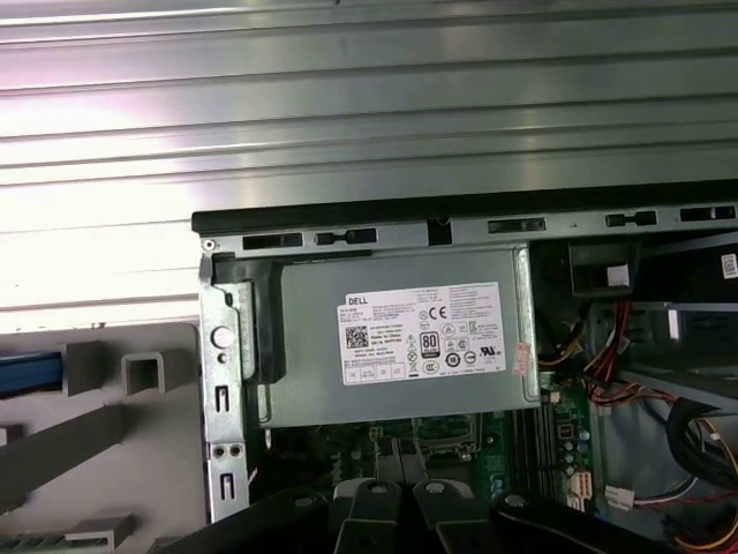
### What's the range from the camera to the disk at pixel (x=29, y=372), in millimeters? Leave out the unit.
295

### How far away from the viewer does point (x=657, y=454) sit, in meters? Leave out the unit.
0.371

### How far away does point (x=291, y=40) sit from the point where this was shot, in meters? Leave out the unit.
0.383

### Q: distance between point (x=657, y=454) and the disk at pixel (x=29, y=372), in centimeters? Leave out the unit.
47.4

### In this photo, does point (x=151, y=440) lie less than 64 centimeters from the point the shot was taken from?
Yes

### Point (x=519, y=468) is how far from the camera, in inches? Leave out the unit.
13.8

